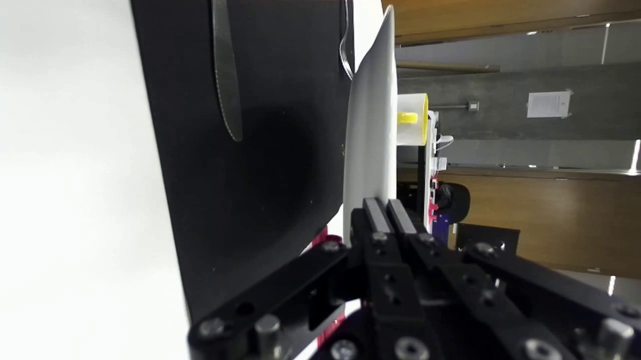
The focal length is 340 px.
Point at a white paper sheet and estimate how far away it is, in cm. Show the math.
Location: (548, 104)
Endpoints: (549, 92), (549, 117)
Size in the image = 117 - 92 = 25 px
Physical size ≈ 27.9 cm
Distance from the camera = focal length × physical size / size in the image = 340 × 27.9 / 25 = 379.4 cm
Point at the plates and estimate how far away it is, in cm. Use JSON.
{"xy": [368, 135], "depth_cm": 19.8}
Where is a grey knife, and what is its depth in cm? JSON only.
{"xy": [228, 85], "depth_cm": 22.0}
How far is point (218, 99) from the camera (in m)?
0.21
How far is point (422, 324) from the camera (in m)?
0.08
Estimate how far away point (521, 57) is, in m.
3.75
